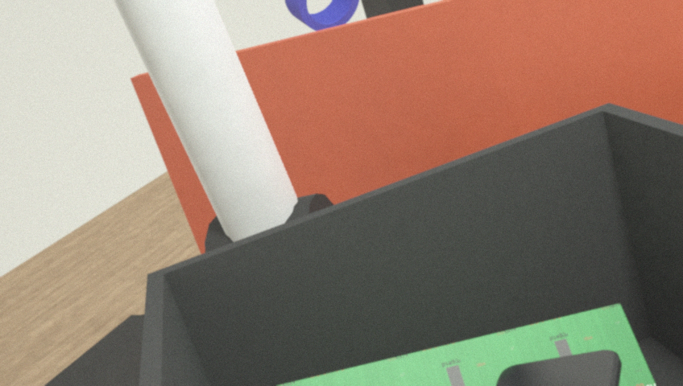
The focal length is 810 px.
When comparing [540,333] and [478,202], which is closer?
[540,333]

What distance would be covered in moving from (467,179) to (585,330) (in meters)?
0.173

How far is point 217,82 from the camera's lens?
72.9 cm

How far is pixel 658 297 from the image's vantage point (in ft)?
2.230

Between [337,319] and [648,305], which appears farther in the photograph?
[648,305]

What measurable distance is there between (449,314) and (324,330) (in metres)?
0.106

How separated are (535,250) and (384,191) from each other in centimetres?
14.3

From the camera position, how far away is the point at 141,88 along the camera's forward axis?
121.1cm

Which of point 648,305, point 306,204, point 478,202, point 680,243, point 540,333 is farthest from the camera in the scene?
point 306,204

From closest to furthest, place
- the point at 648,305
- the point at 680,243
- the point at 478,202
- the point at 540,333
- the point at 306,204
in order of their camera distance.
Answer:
the point at 540,333
the point at 680,243
the point at 478,202
the point at 648,305
the point at 306,204

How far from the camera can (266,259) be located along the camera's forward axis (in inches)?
24.84

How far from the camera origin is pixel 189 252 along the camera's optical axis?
167.46 inches

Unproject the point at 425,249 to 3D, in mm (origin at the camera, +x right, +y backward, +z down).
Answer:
(68, -656, 46)

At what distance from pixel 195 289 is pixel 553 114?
19.45 inches

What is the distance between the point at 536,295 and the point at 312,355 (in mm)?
197

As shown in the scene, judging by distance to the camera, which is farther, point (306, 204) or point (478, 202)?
point (306, 204)

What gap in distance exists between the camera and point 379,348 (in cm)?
67.2

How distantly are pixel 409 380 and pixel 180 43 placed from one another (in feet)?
1.217

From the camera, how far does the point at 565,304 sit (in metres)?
0.697

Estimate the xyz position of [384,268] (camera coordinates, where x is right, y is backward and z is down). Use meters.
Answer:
(0.035, -0.654, 0.062)

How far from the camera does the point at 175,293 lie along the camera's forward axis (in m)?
0.624

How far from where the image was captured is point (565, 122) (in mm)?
657

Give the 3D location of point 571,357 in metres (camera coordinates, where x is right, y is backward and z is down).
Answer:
(0.136, -0.477, 0.097)
